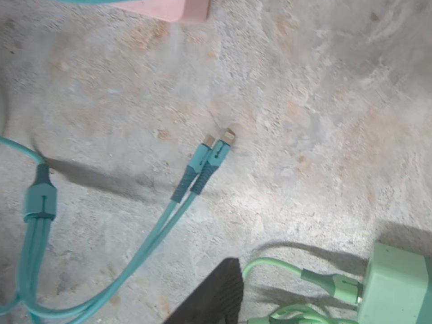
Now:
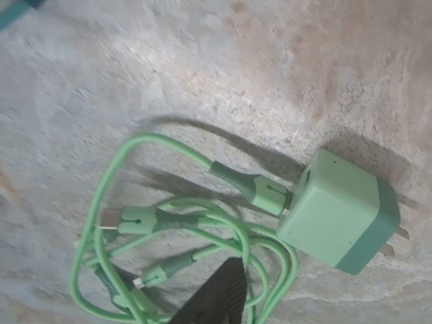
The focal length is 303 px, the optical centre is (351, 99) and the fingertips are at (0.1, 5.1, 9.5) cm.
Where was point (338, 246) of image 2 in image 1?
[406, 321]
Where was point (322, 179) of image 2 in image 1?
[379, 266]
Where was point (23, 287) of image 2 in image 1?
out of view
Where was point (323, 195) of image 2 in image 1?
[383, 278]
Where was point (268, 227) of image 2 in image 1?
[351, 319]
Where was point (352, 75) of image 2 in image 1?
[382, 181]
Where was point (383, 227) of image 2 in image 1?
out of view
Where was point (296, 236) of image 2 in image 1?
[371, 318]
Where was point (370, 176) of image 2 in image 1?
[418, 256]
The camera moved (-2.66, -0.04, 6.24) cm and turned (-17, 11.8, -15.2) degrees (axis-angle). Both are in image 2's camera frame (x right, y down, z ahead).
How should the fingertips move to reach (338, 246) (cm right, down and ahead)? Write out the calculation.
Match in image 1: (406, 321)
Lens distortion: small, but non-square pixels can throw off triangulation
Depth ≈ 14.0 cm
Right of the camera ≈ -0.6 cm
Down from the camera ≈ 6.3 cm
From the fingertips = (right, down, depth) - fingertips = (-0.6, 6.3, 14.0) - (0.1, 5.1, 9.5) = (-0.7, 1.2, 4.5) cm
Would closing now pinch that exact spot? no
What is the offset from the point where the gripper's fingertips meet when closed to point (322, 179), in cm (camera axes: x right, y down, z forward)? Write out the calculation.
Match in image 1: (379, 266)
Lens distortion: small, but non-square pixels can throw off triangulation
Depth ≈ 13.0 cm
Right of the camera ≈ -1.3 cm
Down from the camera ≈ 3.2 cm
From the fingertips = (right, down, depth) - fingertips = (-1.3, 3.2, 13.0) - (0.1, 5.1, 9.5) = (-1.4, -1.9, 3.5) cm
Would closing now pinch that exact spot? no
